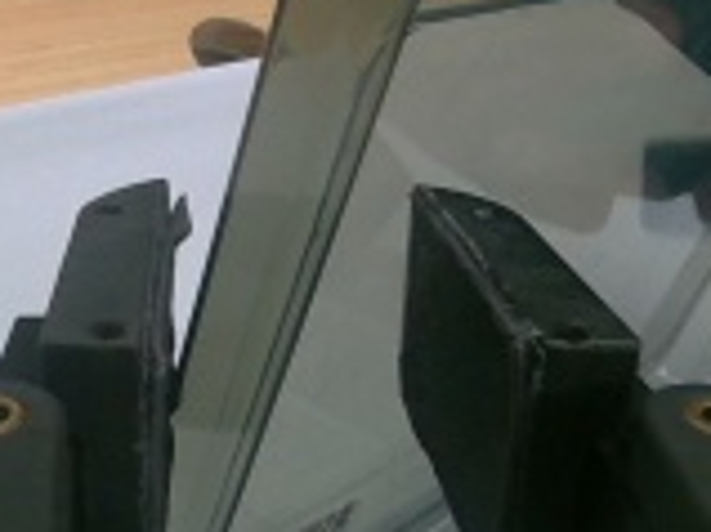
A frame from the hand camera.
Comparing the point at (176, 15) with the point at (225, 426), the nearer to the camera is the point at (225, 426).
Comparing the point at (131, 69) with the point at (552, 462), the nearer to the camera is the point at (552, 462).
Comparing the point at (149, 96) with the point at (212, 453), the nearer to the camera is the point at (212, 453).
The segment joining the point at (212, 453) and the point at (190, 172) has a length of 186 mm.
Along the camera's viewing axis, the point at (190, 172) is 293 mm out.
